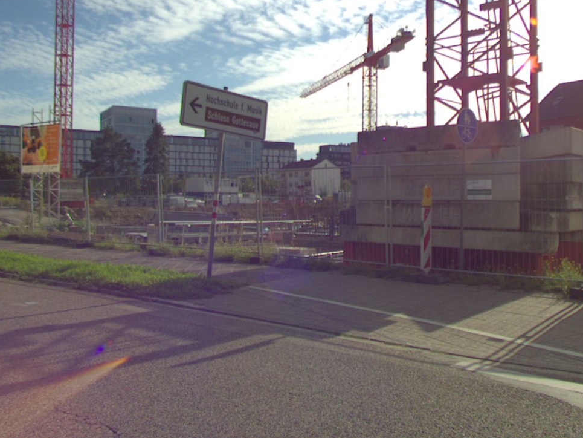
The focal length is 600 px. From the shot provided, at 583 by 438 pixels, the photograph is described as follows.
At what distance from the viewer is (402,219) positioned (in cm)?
1299

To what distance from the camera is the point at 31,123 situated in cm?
2561

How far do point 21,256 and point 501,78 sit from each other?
12.6m

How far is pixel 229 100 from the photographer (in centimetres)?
1015

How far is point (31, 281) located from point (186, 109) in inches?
184

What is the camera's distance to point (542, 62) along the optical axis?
1426cm

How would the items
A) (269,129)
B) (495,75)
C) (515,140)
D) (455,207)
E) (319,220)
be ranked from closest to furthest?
(269,129)
(515,140)
(455,207)
(495,75)
(319,220)

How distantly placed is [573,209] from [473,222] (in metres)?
1.85

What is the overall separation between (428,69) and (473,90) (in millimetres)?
1496

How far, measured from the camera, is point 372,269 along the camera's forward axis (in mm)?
11706

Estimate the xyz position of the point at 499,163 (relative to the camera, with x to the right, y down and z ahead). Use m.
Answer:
(4.03, -1.04, 11.45)

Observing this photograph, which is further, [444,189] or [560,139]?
[444,189]

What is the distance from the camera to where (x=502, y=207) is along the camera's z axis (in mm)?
11424

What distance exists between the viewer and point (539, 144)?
12239 millimetres

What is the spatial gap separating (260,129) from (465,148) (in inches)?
141

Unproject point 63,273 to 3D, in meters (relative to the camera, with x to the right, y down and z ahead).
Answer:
(-4.29, 0.99, 11.63)

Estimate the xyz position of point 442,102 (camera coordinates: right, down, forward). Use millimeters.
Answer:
(3604, -2688, 14080)

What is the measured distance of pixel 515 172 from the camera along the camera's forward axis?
36.8 feet

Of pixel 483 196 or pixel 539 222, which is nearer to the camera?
pixel 483 196

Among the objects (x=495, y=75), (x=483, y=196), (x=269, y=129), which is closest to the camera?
(x=483, y=196)

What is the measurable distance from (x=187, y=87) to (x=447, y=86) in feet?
23.8

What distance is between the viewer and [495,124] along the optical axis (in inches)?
451
